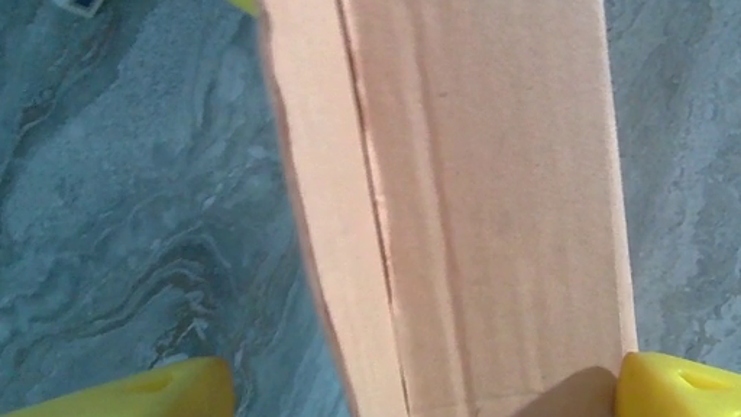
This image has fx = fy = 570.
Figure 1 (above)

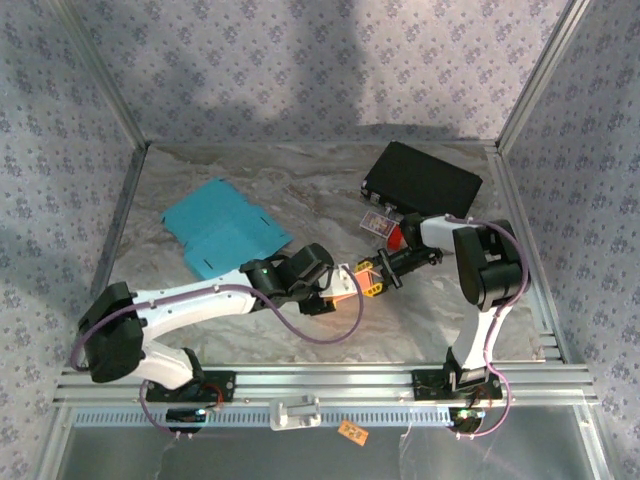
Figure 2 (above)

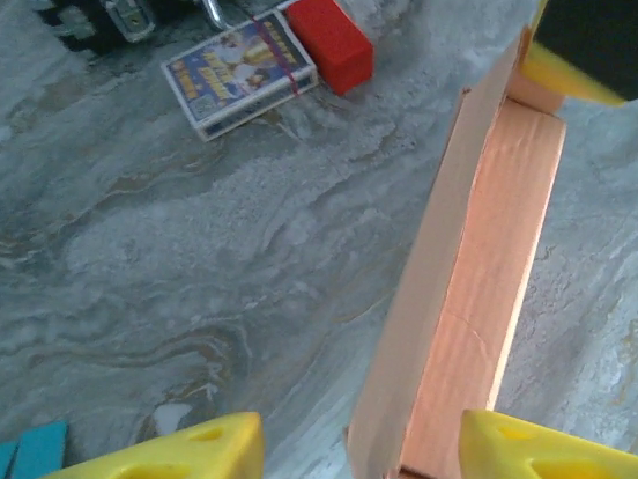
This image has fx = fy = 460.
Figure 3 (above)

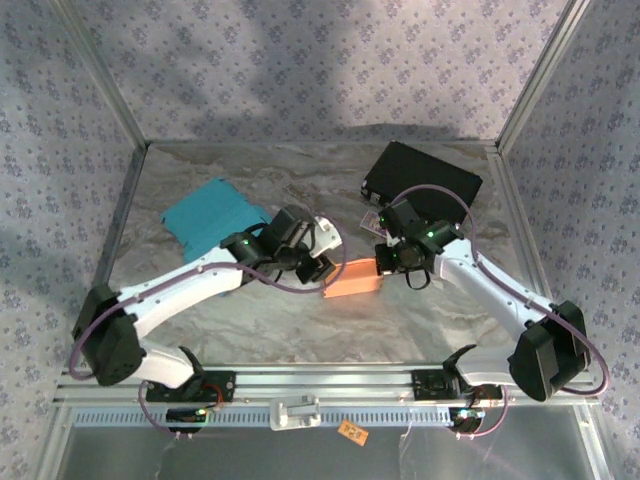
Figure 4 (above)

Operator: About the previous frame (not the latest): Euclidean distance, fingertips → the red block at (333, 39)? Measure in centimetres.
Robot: 26.3 cm
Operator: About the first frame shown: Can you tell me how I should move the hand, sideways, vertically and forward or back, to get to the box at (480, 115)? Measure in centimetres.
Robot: 0.8 cm to the right, 4.5 cm up, 0.5 cm forward
